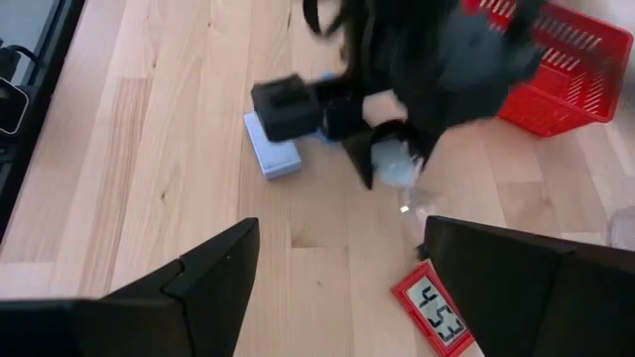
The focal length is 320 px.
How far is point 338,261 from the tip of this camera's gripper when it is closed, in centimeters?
16.4

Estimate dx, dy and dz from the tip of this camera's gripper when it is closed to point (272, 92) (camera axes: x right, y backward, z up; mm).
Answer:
(-36, -79, 68)

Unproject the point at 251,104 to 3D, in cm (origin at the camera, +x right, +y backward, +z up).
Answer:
(-6.4, -31.8, 7.1)

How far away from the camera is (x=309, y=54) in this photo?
1.129 feet

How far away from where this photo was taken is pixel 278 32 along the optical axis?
354mm

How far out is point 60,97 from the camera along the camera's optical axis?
31.3 cm

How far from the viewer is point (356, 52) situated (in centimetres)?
19.2

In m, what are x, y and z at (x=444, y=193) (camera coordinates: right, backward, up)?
(0.115, -0.291, -0.015)

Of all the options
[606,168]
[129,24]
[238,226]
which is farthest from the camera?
[129,24]

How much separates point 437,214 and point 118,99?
0.321 m

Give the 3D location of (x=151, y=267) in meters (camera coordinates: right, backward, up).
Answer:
(-0.132, -0.257, -0.072)

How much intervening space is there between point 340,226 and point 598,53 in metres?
0.302

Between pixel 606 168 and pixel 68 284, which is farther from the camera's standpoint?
pixel 606 168

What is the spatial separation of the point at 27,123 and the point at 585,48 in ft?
1.763

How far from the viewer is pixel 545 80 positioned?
339 mm

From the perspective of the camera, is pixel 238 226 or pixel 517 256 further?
pixel 238 226

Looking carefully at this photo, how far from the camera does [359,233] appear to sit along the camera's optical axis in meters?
0.274

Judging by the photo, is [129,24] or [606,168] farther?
[129,24]

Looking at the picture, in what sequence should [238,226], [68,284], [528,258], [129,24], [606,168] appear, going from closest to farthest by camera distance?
[528,258]
[238,226]
[68,284]
[606,168]
[129,24]

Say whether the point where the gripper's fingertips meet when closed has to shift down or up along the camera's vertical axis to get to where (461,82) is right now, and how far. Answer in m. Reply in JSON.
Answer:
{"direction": "up", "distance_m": 0.061}

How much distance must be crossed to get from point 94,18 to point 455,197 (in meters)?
0.422

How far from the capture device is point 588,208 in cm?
29.0

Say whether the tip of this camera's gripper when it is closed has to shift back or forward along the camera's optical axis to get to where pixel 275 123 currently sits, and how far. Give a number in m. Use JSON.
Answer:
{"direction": "forward", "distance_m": 0.072}

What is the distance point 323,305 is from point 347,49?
188 millimetres

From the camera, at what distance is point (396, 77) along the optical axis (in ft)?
0.580

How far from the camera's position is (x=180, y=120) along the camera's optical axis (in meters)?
0.308

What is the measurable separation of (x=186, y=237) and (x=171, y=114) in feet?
0.403
